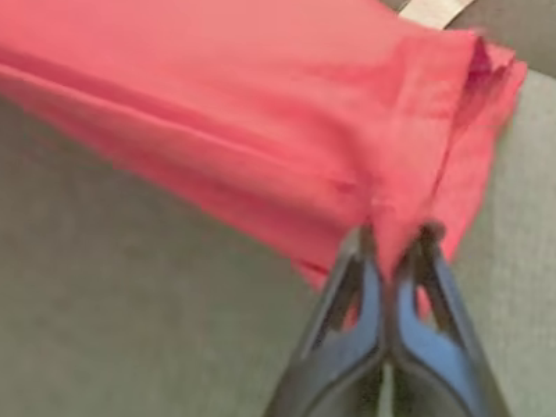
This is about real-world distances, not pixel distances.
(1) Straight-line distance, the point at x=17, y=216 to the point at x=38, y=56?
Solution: around 1.7 inches
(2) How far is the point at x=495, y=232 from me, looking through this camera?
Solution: around 8.5 inches
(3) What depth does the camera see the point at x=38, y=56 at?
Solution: around 7.1 inches
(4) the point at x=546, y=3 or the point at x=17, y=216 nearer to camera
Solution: the point at x=17, y=216
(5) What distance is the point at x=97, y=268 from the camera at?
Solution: around 7.4 inches
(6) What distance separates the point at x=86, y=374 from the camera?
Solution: around 6.7 inches
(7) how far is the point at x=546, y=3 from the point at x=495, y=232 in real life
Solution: around 8.8 inches
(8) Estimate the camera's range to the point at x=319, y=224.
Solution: around 5.9 inches
